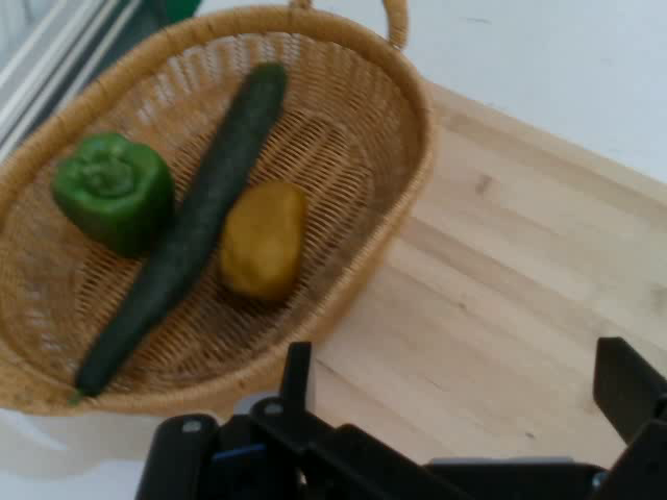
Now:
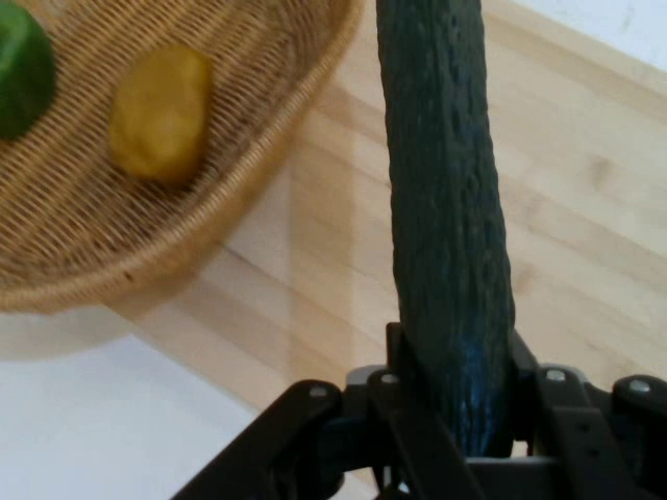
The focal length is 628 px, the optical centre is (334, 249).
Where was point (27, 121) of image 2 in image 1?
[148, 243]
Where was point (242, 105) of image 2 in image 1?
[328, 231]
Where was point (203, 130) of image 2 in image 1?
[298, 254]
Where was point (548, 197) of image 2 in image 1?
[613, 321]
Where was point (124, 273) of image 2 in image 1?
[239, 382]
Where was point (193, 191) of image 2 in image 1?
[288, 307]
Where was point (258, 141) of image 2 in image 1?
[349, 266]
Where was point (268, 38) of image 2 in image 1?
[350, 172]
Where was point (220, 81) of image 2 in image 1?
[310, 210]
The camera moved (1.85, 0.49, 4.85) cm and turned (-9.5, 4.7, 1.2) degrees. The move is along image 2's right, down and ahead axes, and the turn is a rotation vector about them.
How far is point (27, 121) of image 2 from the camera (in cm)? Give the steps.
In image 1: (148, 243)
Lens distortion: small
Corrected for the turn = (148, 243) rotated by (9.5, -4.7, -1.2) degrees = (86, 141)
Disparity in x = 86 - 27 = 59 px
Pixels from centre = 86 - 334 = -248 px
Depth = (focal length * move right - pixels from centre * move ahead) / disparity = (628 * 1.85 - (-248) * 4.85) / 59 = (1161.8 - (-1202.8)) / 59 = 2364.6 / 59 = 40.1 cm
